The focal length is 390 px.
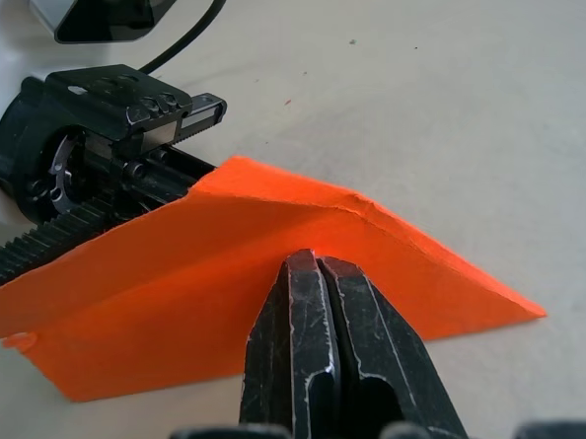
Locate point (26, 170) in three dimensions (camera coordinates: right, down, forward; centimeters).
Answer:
(-8.0, -1.5, 11.4)

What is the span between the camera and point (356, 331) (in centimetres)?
6.5

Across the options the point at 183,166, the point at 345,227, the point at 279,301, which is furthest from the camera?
the point at 183,166

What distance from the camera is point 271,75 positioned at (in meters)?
0.24

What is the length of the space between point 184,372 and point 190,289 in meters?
0.03

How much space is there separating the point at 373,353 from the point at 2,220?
13.4cm

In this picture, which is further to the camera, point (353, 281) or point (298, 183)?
point (298, 183)

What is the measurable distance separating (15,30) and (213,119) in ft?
0.22

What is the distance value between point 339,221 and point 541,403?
2.79 inches

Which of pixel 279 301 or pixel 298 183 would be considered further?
pixel 298 183

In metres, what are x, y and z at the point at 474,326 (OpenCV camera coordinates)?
(0.053, 0.031, 0.112)

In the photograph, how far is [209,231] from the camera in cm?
9.8

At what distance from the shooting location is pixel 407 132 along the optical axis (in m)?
0.18

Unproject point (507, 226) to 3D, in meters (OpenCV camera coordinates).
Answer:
(0.074, 0.002, 0.133)

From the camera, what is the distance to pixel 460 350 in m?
0.11

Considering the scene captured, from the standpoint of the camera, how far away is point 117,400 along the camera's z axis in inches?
5.33

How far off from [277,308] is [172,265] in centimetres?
4.3

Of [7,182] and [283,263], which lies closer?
[283,263]

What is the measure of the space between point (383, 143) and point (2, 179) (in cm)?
14.5

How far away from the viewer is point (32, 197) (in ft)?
0.39

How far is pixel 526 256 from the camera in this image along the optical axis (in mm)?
125

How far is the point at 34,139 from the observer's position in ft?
0.37

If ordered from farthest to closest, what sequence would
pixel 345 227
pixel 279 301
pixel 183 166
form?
pixel 183 166 → pixel 345 227 → pixel 279 301
